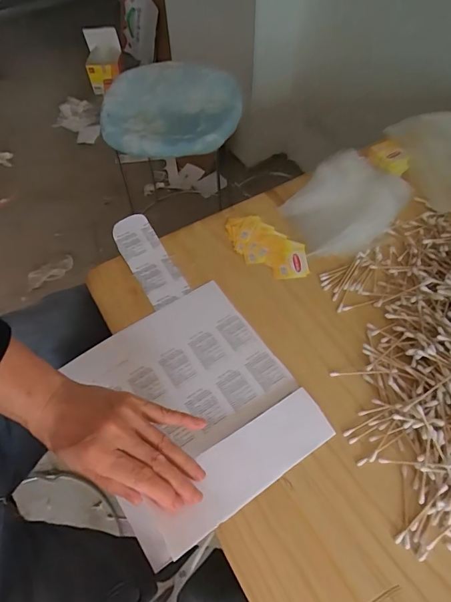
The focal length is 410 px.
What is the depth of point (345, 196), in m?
0.55
